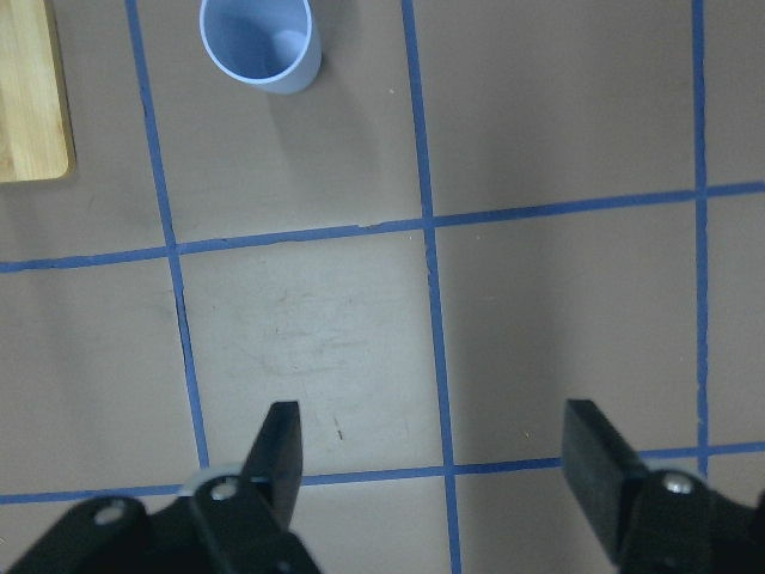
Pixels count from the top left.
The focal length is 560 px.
Relative to the gripper, where exactly is the cup: left/right, above/below, ahead/behind? In inches, please.
5.1 inches to the left; 6.9 inches up; 14.1 inches forward.
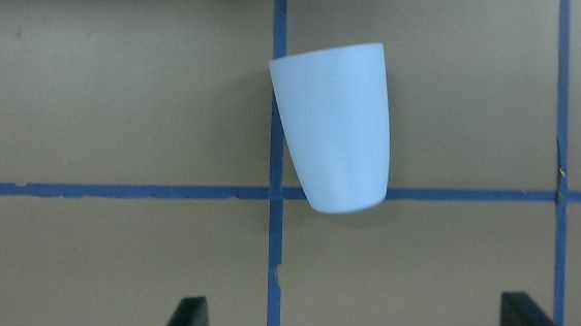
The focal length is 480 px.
Relative to the gripper, where exactly is the cup: left/right, above/below, ahead/behind? In inches, please.
0.2 inches to the left; 2.7 inches up; 5.4 inches forward.
